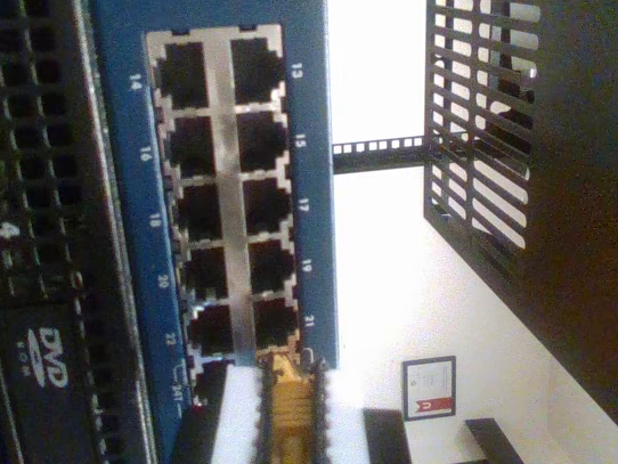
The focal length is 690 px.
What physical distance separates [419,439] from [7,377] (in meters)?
4.052

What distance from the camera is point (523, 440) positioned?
405.7 centimetres

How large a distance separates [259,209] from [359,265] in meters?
3.250

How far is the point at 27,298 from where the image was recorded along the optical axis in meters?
0.130

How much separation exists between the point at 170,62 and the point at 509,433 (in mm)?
4280

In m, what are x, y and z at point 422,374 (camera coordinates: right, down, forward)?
(0.622, 0.782, 3.828)

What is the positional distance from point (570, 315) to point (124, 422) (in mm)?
278

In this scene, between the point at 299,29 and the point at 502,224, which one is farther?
the point at 502,224

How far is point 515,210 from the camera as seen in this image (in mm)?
425

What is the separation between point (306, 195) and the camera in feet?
0.474

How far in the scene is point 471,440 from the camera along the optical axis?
158.52 inches

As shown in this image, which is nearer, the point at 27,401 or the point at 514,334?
the point at 27,401

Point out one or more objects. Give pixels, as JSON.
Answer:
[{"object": "cable", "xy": [289, 433]}]

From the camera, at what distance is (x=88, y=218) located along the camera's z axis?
0.127 m

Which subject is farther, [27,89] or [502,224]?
[502,224]

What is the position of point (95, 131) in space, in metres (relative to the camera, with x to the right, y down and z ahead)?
(-0.038, -0.018, 0.122)

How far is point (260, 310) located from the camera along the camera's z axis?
0.508 feet

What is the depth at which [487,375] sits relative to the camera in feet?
12.498
